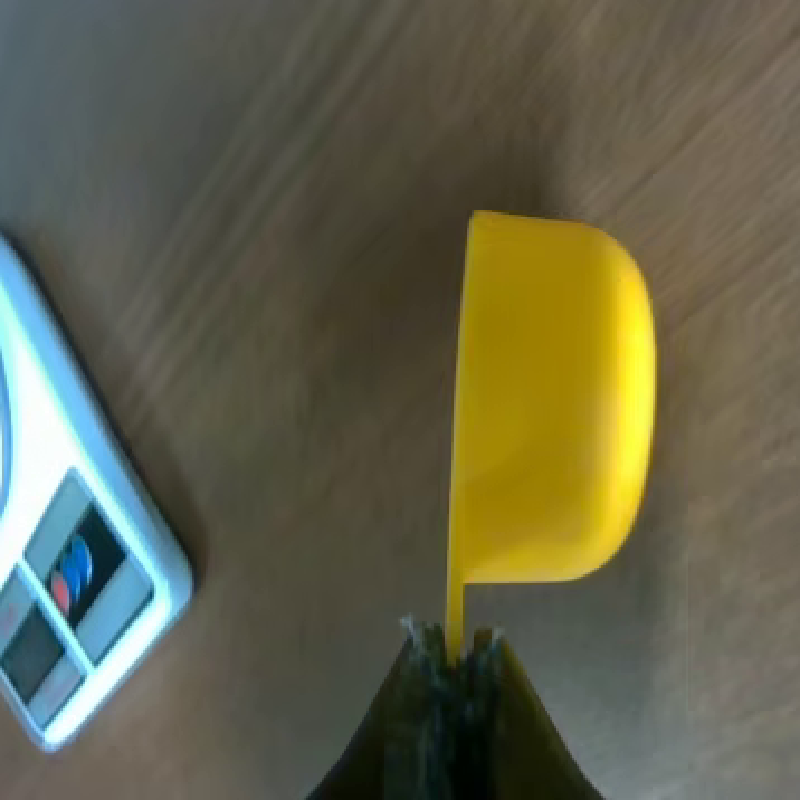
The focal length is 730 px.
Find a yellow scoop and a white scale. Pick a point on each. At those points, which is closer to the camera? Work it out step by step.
Yellow scoop: at (555, 376), depth ≈ 10.7 cm
White scale: at (50, 539), depth ≈ 27.5 cm
Comparison: 10.7 < 27.5
Closer to the camera: yellow scoop
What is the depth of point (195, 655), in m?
0.265
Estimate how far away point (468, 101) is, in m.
0.167
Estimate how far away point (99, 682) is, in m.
0.281
